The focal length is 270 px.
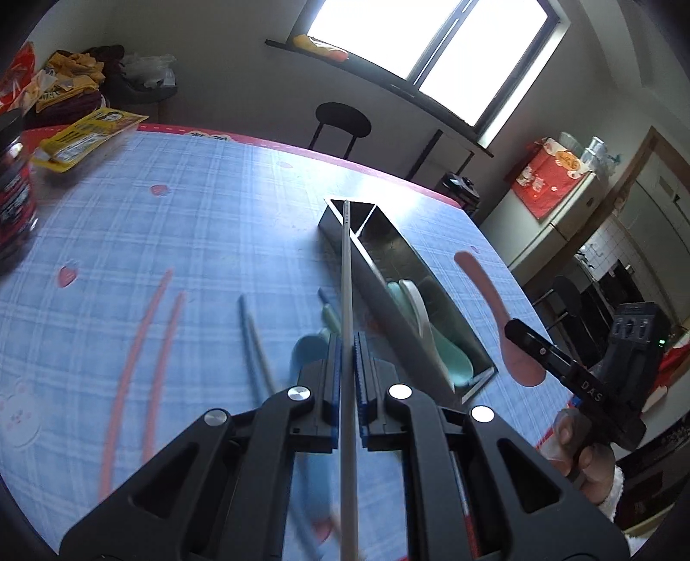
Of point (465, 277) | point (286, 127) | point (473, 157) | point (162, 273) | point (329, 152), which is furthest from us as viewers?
point (473, 157)

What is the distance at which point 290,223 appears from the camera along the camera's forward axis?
32.6 centimetres

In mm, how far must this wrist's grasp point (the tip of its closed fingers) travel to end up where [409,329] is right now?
124

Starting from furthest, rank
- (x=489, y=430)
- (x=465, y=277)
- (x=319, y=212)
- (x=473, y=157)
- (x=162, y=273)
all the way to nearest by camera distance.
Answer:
(x=473, y=157)
(x=465, y=277)
(x=319, y=212)
(x=162, y=273)
(x=489, y=430)

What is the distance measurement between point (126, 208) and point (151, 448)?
247 millimetres

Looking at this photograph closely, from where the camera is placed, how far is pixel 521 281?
179.8 cm

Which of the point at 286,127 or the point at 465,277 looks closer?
the point at 465,277

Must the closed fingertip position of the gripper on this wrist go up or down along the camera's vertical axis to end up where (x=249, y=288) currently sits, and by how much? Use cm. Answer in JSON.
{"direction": "up", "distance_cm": 2.4}

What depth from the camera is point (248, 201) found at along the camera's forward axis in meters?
0.319

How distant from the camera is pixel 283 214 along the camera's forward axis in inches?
13.07

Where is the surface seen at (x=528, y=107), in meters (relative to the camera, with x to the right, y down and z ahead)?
(1.273, -1.170, 1.221)

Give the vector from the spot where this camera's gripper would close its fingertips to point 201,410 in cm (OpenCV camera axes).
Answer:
(-10.0, 5.8, 1.8)

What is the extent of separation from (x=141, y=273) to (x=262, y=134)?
110.4 centimetres

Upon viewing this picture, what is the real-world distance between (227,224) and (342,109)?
2.994ft

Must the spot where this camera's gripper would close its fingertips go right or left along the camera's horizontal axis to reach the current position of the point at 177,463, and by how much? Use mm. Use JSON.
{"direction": "left", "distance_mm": 42}

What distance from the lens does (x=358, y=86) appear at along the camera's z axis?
39.53 inches

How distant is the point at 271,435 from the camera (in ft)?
0.195

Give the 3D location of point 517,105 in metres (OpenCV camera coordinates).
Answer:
(1.149, -1.139, 1.214)

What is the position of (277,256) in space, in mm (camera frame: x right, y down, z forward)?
(-72, -21, 279)

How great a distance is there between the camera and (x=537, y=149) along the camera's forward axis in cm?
138.6

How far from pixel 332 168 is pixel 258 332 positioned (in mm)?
390

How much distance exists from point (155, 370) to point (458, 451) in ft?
0.632

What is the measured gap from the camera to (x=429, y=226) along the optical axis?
1.705ft

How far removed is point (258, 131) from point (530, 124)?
1816mm

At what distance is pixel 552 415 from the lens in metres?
0.308

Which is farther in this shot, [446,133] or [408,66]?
[446,133]
